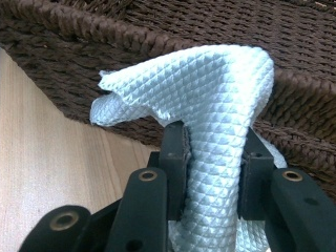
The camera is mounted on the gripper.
I need to know which of the white quilted cloth at pixel <215, 120> and the spot at <11, 124> is farther from the camera. Return JSON. -> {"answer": "spot at <11, 124>"}
Ranking the spot at <75, 191> and the spot at <229, 36> by distance from the camera, which comes out farther? Return JSON. -> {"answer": "spot at <229, 36>"}
What's the depth to the spot at <3, 98>, in centimetres? Return JSON. -> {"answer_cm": 22.6}
